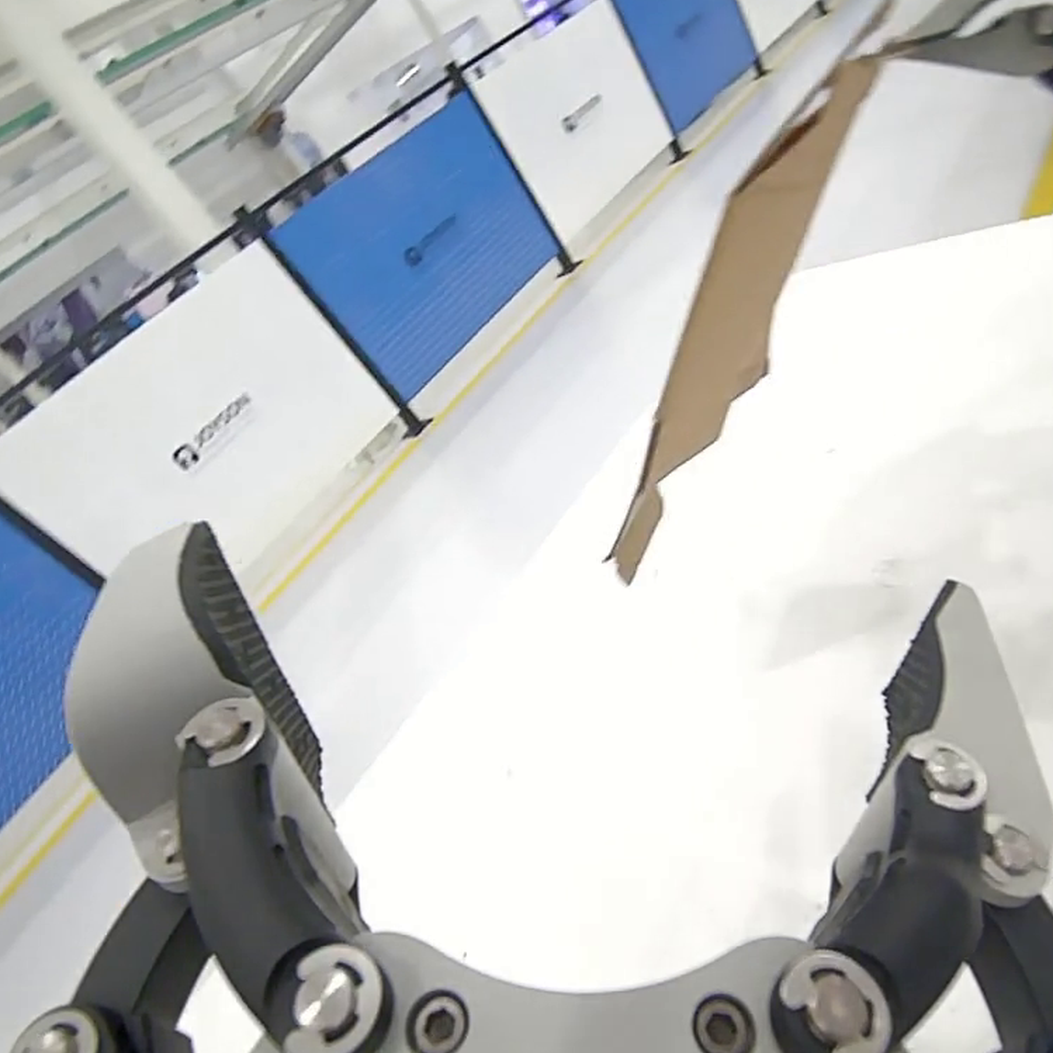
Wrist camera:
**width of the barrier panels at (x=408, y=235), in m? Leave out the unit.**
0.89

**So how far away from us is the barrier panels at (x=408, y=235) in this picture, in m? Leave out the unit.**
3.13

